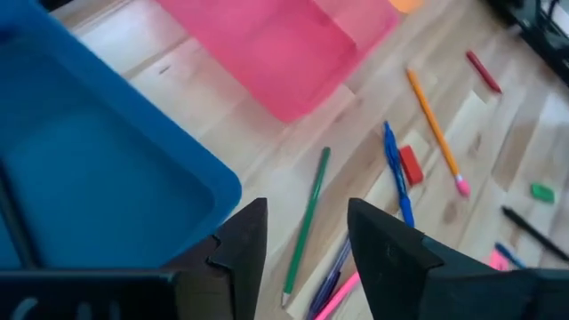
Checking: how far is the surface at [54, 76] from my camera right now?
26.0 centimetres
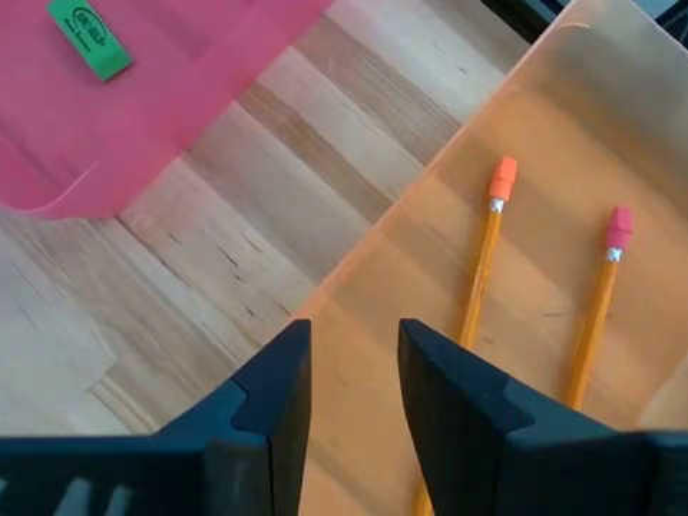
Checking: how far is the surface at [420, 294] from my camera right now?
25.0 centimetres
